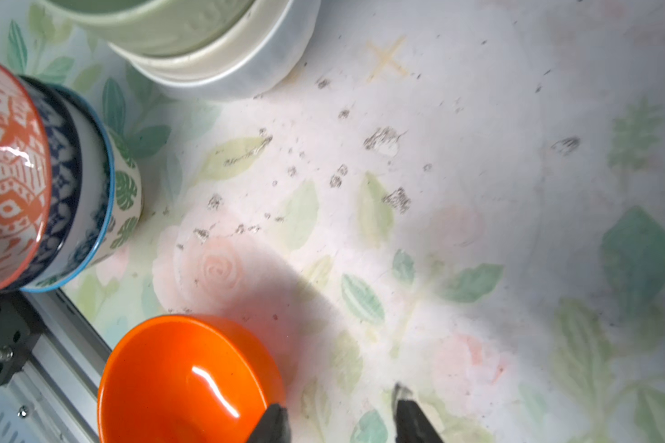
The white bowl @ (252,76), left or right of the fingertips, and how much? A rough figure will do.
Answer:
4 centimetres left.
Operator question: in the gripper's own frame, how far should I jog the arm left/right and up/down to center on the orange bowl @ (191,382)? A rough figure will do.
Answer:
10 centimetres left / 9 centimetres down.
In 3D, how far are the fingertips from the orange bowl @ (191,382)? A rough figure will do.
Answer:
16 centimetres.
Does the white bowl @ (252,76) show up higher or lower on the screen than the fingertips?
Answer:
Higher.
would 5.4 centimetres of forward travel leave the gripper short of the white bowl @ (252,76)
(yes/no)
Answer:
Yes.
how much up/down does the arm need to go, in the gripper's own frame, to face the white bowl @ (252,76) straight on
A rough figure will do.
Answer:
9 centimetres up.
